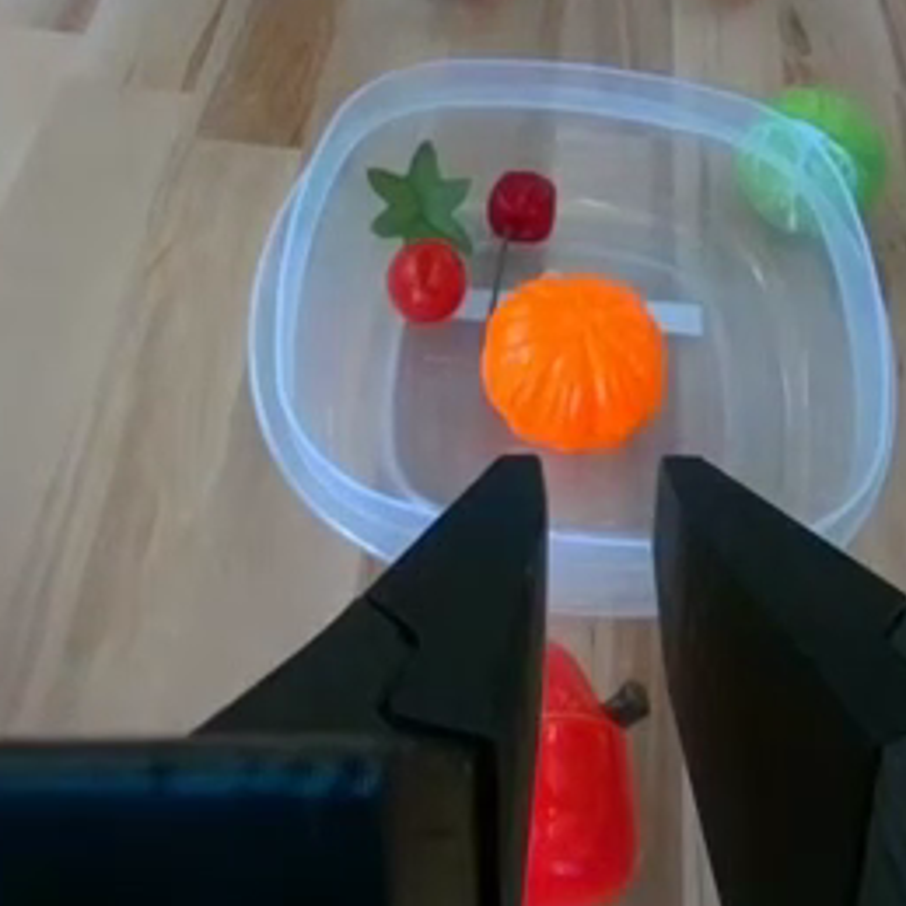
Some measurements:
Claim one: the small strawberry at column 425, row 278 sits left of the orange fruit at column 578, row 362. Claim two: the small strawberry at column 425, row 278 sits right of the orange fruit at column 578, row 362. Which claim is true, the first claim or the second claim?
the first claim
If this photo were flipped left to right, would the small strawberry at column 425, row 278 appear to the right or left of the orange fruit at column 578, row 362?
right
